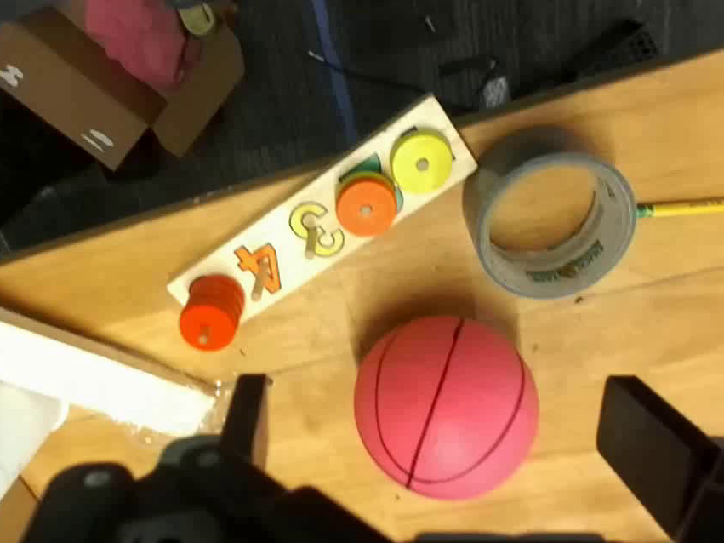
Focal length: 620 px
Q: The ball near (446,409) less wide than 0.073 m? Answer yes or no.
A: No.
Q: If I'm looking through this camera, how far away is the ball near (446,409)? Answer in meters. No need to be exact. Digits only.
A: 0.36
